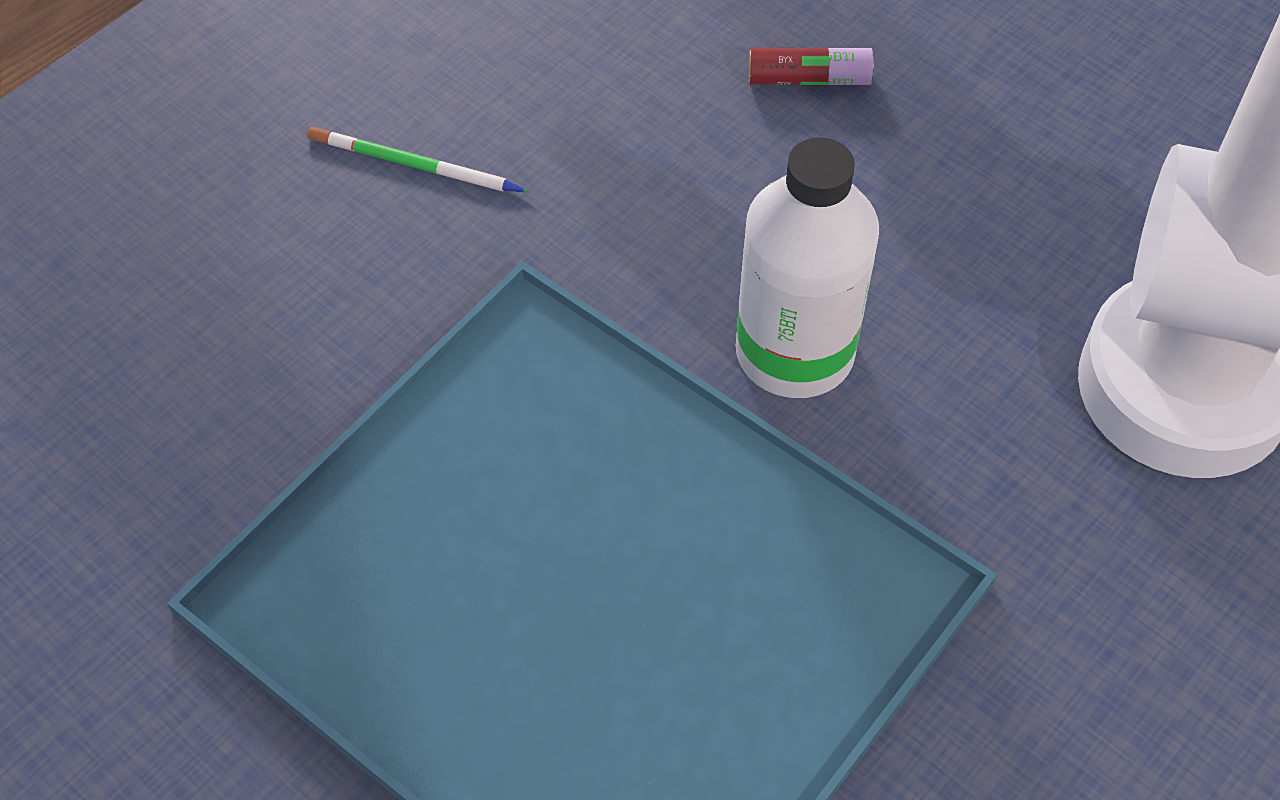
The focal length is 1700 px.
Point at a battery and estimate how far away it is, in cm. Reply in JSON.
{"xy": [811, 66], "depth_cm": 97.2}
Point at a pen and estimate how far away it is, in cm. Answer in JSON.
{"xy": [413, 160], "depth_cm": 95.0}
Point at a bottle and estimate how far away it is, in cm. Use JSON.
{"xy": [806, 273], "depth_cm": 78.7}
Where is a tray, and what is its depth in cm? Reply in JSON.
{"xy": [581, 580], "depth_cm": 81.6}
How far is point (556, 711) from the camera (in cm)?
78.1
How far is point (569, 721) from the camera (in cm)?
77.9
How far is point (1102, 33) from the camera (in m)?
1.011
